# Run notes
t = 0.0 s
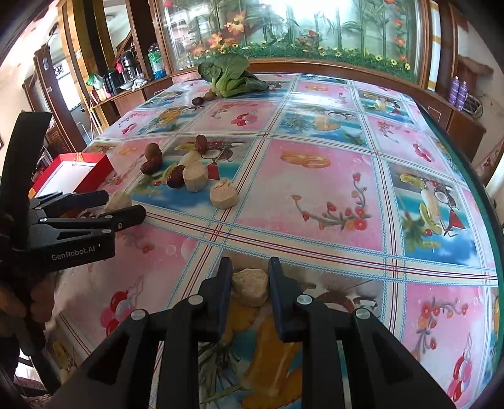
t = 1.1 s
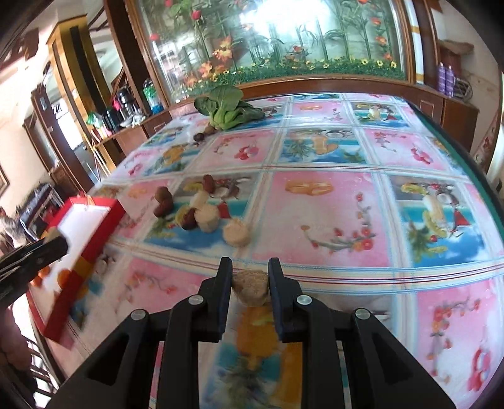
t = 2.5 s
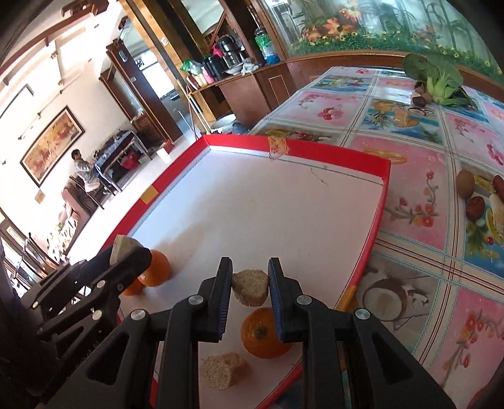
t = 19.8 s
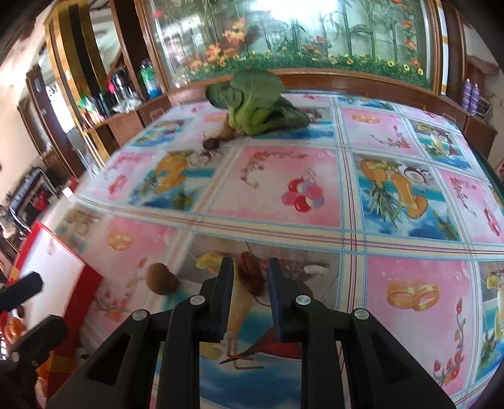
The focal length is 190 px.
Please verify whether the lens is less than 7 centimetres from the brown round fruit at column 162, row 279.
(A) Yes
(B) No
(B)
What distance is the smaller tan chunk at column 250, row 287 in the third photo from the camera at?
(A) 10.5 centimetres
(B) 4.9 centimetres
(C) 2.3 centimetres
(A)
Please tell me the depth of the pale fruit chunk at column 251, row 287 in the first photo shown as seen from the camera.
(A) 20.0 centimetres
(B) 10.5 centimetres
(B)
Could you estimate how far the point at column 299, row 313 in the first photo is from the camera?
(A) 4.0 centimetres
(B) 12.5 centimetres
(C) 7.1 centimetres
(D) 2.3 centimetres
(C)
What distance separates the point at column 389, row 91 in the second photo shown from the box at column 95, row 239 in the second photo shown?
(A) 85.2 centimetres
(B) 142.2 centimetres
(B)
